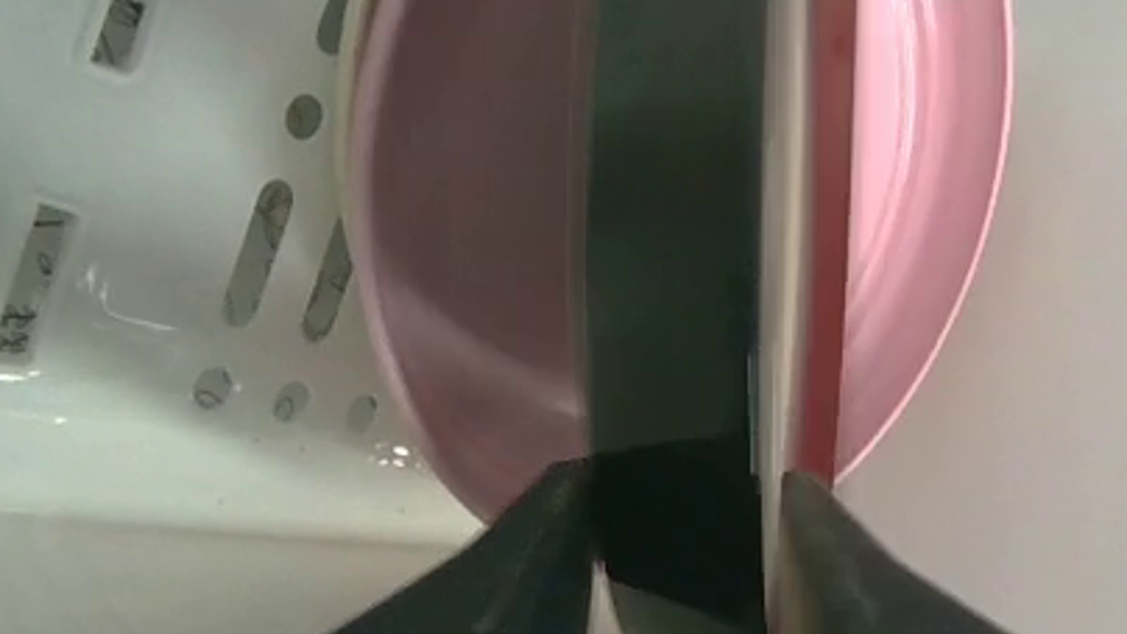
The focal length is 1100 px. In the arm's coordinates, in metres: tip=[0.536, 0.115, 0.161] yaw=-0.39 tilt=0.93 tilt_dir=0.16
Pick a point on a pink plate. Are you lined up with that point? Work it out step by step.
Pink plate: pixel (467, 210)
Going straight down, the gripper lands at: (262, 289)
Offset right in the image: about 0.028 m
Offset up in the image: about 0.017 m
Image right, in the arm's axes = (cos(yaw), sin(yaw)) = (cos(-0.39), sin(-0.39)) = (0.925, -0.380)
Image up, in the arm's axes = (-sin(yaw), cos(yaw)) = (0.380, 0.925)
Move = offset right * image right + offset up * image up = 0.028 * (0.925, -0.380) + 0.017 * (0.380, 0.925) = (0.032, 0.005) m
Goal = tip + move = (0.536, 0.115) + (0.032, 0.005) = (0.568, 0.120) m
Length of the move = sqrt(0.032^2 + 0.005^2) = 0.032 m
Lined up (within 0.02 m)? 0.032 >= 0.02, so no
